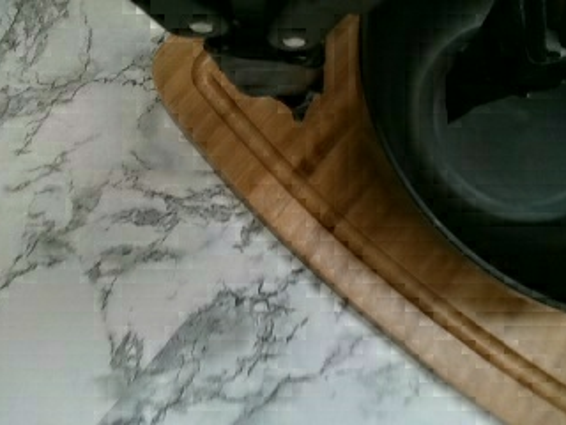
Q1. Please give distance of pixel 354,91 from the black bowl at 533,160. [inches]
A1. 3.3 inches.

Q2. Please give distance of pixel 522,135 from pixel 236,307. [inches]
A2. 5.7 inches.

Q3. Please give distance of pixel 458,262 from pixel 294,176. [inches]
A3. 3.1 inches.

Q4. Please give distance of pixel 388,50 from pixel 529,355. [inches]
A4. 5.4 inches.

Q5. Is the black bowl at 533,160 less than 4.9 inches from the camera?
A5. No.

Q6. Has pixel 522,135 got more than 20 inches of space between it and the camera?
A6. No.

